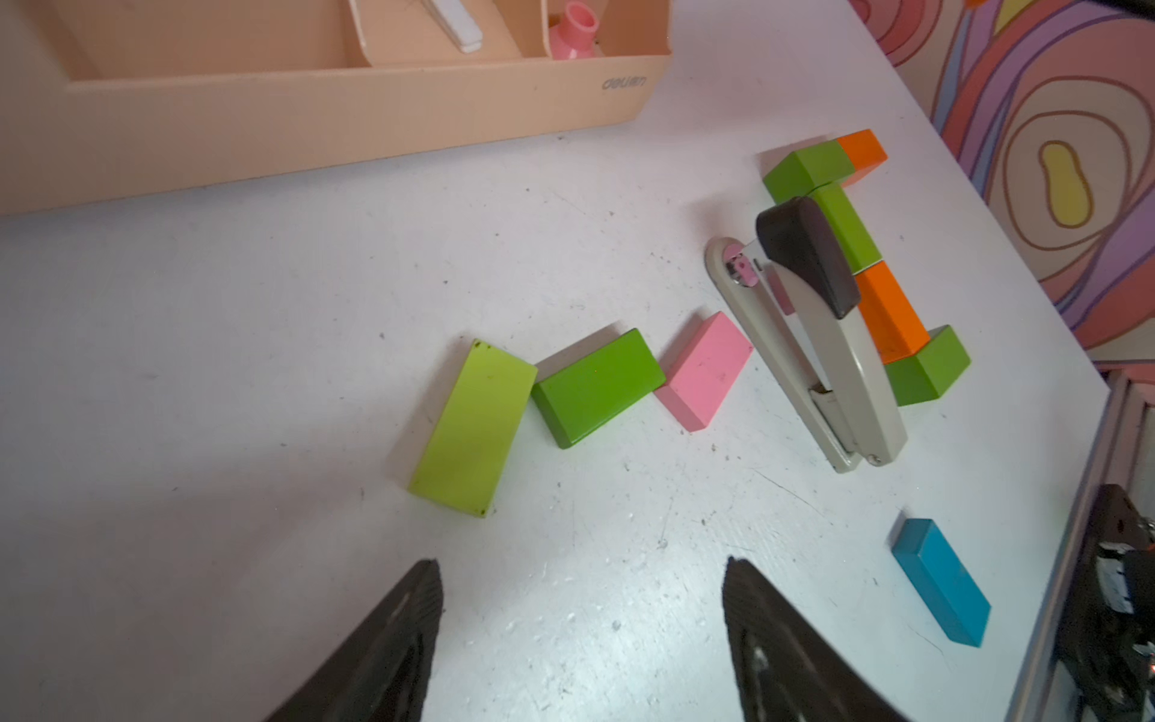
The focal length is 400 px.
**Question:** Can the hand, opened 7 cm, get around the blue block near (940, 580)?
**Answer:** yes

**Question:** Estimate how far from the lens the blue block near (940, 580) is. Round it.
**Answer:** approximately 22 cm

